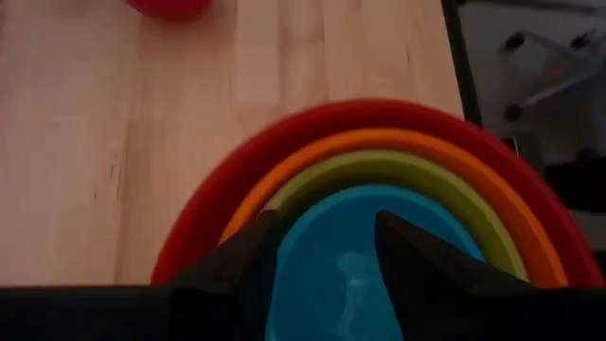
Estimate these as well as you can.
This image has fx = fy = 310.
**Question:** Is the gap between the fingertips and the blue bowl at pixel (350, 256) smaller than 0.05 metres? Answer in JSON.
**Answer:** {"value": false}

